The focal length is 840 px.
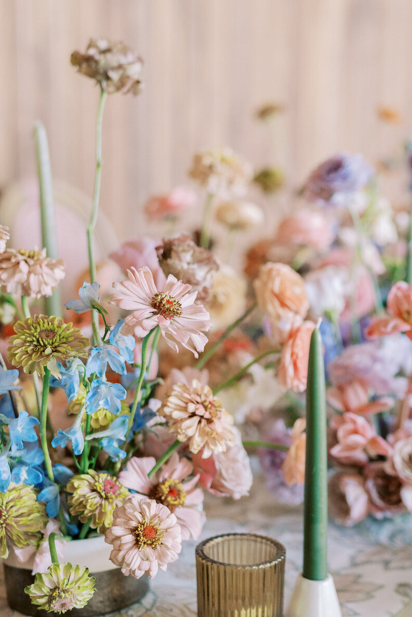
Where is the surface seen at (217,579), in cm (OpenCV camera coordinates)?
(1, 20, 62)

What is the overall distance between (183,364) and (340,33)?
4.67 feet

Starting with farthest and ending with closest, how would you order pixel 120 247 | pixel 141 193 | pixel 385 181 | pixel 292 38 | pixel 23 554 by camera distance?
pixel 385 181 > pixel 292 38 > pixel 141 193 > pixel 120 247 > pixel 23 554

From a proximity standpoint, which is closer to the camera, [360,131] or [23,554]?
[23,554]

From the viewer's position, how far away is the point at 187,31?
1.61m

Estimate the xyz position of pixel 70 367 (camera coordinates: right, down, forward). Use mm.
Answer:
(-93, 41, 573)

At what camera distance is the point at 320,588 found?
652mm

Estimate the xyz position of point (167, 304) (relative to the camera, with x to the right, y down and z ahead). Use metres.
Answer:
(-0.03, 0.00, 0.58)

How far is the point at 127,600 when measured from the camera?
0.69 m

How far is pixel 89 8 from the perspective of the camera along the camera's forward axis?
1.37 metres

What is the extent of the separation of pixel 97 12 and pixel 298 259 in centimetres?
60

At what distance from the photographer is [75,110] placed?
1358mm

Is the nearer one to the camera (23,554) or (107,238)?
(23,554)

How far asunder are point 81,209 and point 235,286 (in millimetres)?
417

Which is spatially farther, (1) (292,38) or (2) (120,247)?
(1) (292,38)

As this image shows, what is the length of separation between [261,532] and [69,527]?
29cm

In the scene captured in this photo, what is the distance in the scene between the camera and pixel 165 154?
5.21 ft

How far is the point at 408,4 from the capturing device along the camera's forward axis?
246 centimetres

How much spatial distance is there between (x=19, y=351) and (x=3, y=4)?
2.66 ft

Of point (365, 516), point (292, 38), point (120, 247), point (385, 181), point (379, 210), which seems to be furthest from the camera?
point (385, 181)

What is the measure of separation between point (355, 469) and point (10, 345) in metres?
0.45

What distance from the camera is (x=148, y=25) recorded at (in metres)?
1.51

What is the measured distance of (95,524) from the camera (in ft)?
2.00
